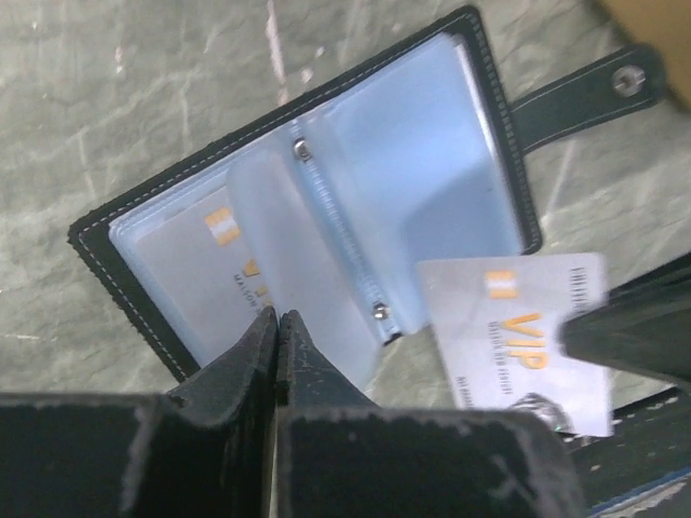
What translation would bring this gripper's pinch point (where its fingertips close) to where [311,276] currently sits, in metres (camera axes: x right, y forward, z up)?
(0.008, 0.021, 0.012)

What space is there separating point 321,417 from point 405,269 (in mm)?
151

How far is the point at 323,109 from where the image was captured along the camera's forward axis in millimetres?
157

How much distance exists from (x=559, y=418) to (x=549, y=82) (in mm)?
129

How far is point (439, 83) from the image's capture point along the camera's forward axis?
0.169m

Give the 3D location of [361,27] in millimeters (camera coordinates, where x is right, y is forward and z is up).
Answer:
(5, 158, 78)

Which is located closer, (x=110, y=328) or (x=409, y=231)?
(x=110, y=328)

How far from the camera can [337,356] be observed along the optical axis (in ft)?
0.588

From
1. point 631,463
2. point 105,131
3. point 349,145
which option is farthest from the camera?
point 631,463

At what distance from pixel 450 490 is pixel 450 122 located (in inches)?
6.33

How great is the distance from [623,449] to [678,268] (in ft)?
0.639

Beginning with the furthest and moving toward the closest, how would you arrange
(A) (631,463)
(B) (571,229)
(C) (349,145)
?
(A) (631,463)
(B) (571,229)
(C) (349,145)

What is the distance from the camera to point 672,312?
0.131 meters

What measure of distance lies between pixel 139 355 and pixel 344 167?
0.328ft

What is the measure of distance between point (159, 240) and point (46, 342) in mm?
53

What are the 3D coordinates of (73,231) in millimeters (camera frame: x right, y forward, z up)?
(-87, 142, 9)

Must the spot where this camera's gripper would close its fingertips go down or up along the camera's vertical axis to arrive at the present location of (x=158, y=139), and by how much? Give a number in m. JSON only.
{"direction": "up", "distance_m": 0.057}

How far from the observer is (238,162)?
0.496 feet

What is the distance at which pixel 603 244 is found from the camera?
0.229 metres

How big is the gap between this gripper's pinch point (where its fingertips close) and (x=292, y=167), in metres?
0.050

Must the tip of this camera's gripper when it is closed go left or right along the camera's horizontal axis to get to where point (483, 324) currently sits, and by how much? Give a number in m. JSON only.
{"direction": "right", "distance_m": 0.068}

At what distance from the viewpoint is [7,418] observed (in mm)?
31

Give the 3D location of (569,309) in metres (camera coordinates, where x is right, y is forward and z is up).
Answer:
(0.068, 0.150, -0.015)

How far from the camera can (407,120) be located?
16.9 centimetres

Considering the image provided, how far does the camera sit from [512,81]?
0.185 metres

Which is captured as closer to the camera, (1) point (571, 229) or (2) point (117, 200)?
(2) point (117, 200)
